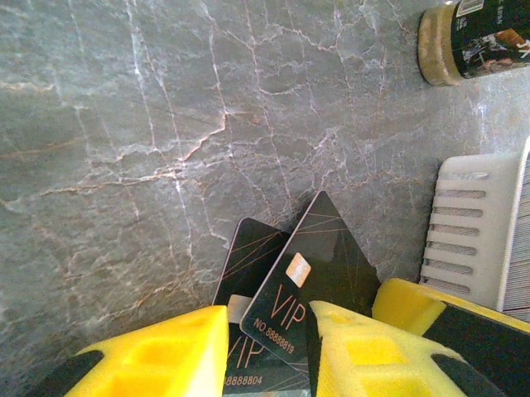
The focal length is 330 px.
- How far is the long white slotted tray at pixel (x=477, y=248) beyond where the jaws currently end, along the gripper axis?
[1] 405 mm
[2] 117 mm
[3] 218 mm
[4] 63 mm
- 4
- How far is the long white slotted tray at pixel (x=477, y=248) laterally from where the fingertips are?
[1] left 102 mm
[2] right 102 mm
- 2
